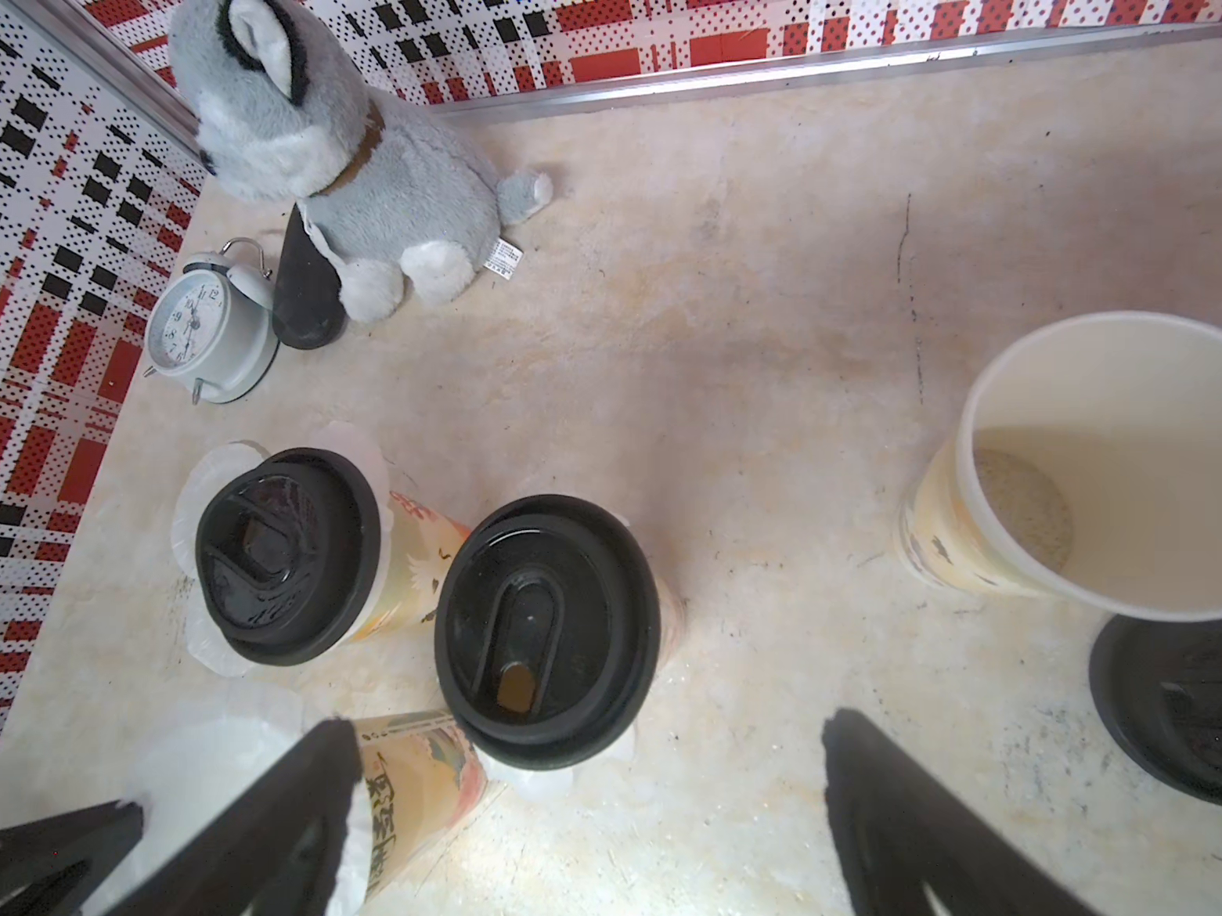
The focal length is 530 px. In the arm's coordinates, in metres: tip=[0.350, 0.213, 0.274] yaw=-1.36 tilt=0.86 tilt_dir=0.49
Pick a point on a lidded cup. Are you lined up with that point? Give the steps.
Lidded cup: at (548, 631)
Where the gripper would land if it went straight down: (713, 695)
Gap right in the image ≈ -0.038 m
Gap up in the image ≈ 0.025 m
Image right, in the arm's axes = (cos(yaw), sin(yaw)) = (cos(-1.36), sin(-1.36)) = (0.209, -0.978)
Image up, in the arm's axes = (-sin(yaw), cos(yaw)) = (0.978, 0.209)
Move = gap right × image right + gap up × image up = -0.038 × (0.209, -0.978) + 0.025 × (0.978, 0.209) = (0.017, 0.042) m
Goal = tip + move = (0.350, 0.213) + (0.017, 0.042) = (0.367, 0.255) m
Length of the move = √(0.017² + 0.042²) = 0.045 m
Lined up (within 0.02 m)? 0.045 ≥ 0.02, so no
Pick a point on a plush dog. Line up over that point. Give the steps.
Plush dog: at (330, 138)
Where the gripper would land if it went straight down: (713, 695)
Gap right in the image ≈ -0.202 m
Gap up in the image ≈ 0.312 m
Image right, in the arm's axes = (cos(yaw), sin(yaw)) = (cos(-1.36), sin(-1.36)) = (0.209, -0.978)
Image up, in the arm's axes = (-sin(yaw), cos(yaw)) = (0.978, 0.209)
Move = gap right × image right + gap up × image up = -0.202 × (0.209, -0.978) + 0.312 × (0.978, 0.209) = (0.263, 0.263) m
Goal = tip + move = (0.350, 0.213) + (0.263, 0.263) = (0.613, 0.476) m
Length of the move = √(0.263² + 0.263²) = 0.372 m
Already lined up (within 0.02 m)? 0.372 ≥ 0.02, so no
